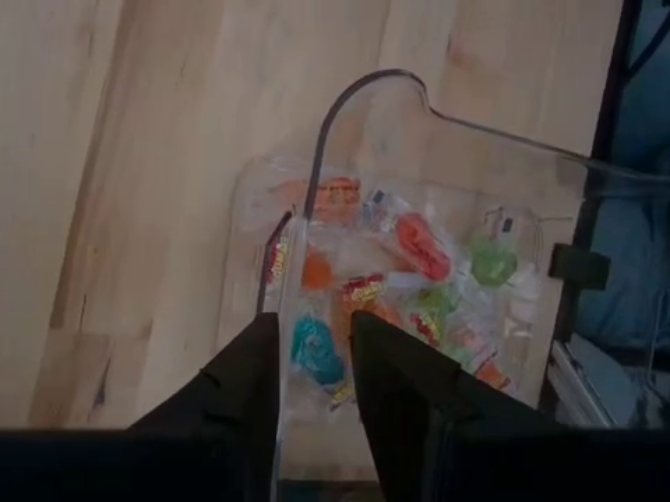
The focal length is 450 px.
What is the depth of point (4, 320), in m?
0.20
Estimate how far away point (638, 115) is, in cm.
34.0
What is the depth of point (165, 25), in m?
0.21
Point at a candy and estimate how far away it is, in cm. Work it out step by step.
Pixel: (422, 248)
Endpoints: (400, 215), (442, 280)
Size in the image = √((442 - 400)² + (280 - 215)²) = 77 px
Real size ≈ 4.8 cm
Depth = focal length · real size / size in the image = 450 · 4.8 / 77 = 28.1 cm
